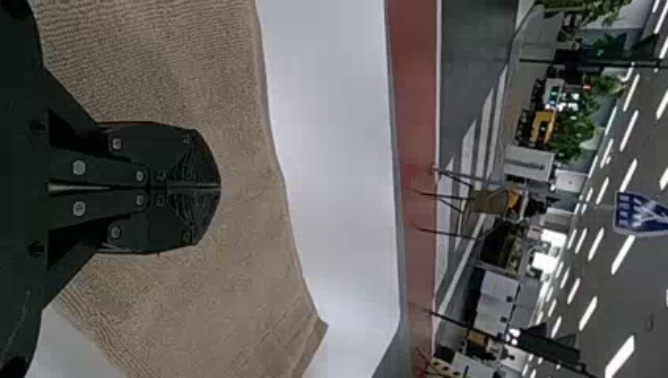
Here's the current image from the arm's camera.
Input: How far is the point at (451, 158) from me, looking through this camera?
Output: 414.7 cm
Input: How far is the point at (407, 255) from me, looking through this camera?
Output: 360.6 cm
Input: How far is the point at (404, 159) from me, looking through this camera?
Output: 289.9 cm
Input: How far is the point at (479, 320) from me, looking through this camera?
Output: 797.6 cm
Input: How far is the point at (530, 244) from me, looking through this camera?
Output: 793.1 cm
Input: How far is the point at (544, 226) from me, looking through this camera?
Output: 790.8 cm
